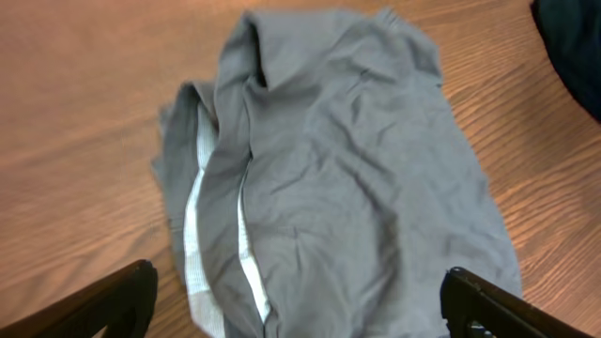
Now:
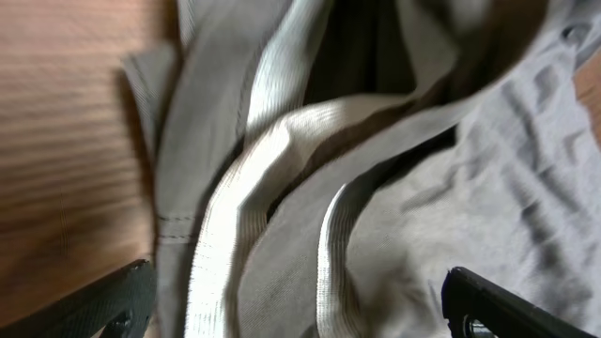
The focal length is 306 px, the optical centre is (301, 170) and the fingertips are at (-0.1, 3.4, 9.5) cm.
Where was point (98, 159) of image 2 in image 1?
[150, 203]
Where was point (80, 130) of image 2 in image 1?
[142, 193]
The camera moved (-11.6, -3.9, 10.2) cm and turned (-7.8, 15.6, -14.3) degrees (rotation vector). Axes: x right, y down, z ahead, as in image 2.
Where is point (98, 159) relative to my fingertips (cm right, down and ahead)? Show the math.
In image 1: (150, 203)
Lens distortion: small
Without the rotation = (150, 203) rotated by (7.8, -15.6, 14.3) degrees = (28, 106)
Parallax in x = 28 - 98 = -70 px
Pixels from centre = 28 - 301 = -273 px
Depth = (focal length * move right - pixels from centre * move ahead) / parallax = (306 * (-11.6) - (-273) * 10.2) / (-70) = (-3549.6 - (-2784.6)) / (-70) = -765 / (-70) = 10.9 cm
Right of the camera = (x - centre x) * depth / focal length = (98 - 301) * 10.9 / 306 = -7.2 cm
Down from the camera = (y - centre y) * depth / focal length = (159 - 170) * 10.9 / 306 = -0.4 cm
Offset = (right, down, depth) - fingertips = (-7.2, -0.4, 10.9) - (-0.1, 3.4, 9.5) = (-7.1, -3.8, 1.4) cm
Would the fingertips close on that exact spot? no
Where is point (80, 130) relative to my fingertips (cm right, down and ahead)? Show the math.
In image 1: (142, 193)
Lens distortion: small
Without the rotation = (142, 193) rotated by (7.8, -15.6, 14.3) degrees = (18, 91)
Parallax in x = 18 - 80 = -62 px
Pixels from centre = 18 - 301 = -283 px
Depth = (focal length * move right - pixels from centre * move ahead) / parallax = (306 * (-11.6) - (-283) * 10.2) / (-62) = (-3549.6 - (-2886.6)) / (-62) = -663 / (-62) = 10.7 cm
Right of the camera = (x - centre x) * depth / focal length = (80 - 301) * 10.7 / 306 = -7.7 cm
Down from the camera = (y - centre y) * depth / focal length = (130 - 170) * 10.7 / 306 = -1.4 cm
Offset = (right, down, depth) - fingertips = (-7.7, -1.4, 10.7) - (-0.1, 3.4, 9.5) = (-7.6, -4.8, 1.2) cm
Would the fingertips close on that exact spot? no
